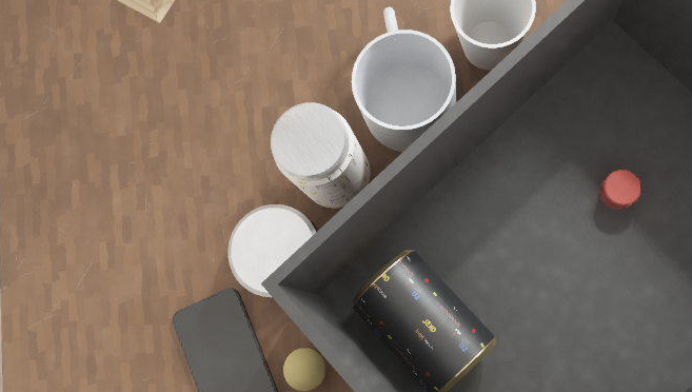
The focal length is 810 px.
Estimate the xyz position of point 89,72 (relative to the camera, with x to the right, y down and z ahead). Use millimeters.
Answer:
(-261, -126, 831)

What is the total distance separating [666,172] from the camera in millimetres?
730

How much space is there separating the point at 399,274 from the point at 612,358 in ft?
0.684

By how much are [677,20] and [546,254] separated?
9.12 inches

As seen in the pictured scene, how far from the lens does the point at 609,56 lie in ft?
2.477

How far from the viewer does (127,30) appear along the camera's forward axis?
83.3cm

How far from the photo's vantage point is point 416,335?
2.187ft

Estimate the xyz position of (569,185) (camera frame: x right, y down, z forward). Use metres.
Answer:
(0.206, -0.009, 0.740)

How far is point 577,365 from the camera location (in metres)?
0.713

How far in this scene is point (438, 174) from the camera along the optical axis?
0.723 metres

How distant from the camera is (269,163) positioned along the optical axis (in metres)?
0.788

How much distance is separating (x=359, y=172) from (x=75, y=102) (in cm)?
32.0

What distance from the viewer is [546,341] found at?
28.37 inches

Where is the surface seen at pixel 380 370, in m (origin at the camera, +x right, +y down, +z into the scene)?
(0.031, 0.153, 0.712)

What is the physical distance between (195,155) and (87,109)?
0.408 feet

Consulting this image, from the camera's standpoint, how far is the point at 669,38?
0.695 meters
